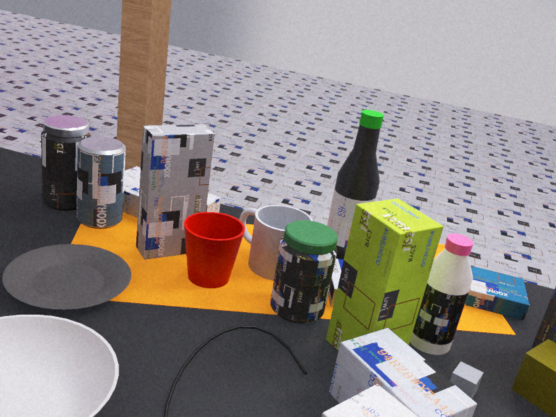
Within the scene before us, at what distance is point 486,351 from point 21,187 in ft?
2.418

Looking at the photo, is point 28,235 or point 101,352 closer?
point 101,352

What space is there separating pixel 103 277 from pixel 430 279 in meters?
0.405

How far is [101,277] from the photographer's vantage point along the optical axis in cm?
78.1

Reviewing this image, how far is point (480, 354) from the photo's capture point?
0.760 meters

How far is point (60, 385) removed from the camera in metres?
0.602

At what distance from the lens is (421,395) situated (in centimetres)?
57.3

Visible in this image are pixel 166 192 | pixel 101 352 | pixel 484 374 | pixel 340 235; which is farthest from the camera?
pixel 340 235

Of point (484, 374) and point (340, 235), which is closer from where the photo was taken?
point (484, 374)

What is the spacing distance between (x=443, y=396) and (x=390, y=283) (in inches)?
4.85

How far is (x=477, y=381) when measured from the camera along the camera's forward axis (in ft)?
2.192

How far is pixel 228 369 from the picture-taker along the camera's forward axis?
666 millimetres

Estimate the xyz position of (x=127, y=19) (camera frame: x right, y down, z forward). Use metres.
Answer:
(-0.607, -0.764, 2.484)

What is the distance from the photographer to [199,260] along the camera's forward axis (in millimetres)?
781

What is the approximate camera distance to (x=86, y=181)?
0.868m

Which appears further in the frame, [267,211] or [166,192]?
[267,211]

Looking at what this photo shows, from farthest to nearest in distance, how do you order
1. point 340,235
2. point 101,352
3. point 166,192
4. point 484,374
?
1. point 340,235
2. point 166,192
3. point 484,374
4. point 101,352

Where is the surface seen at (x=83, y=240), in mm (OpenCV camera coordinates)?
(-274, 45, 866)

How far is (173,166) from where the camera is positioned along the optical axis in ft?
2.627

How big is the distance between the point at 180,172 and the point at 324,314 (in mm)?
264

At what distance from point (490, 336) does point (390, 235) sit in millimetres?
276

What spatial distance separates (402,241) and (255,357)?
0.703ft

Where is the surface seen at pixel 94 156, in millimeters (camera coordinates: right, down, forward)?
(-254, -71, 850)
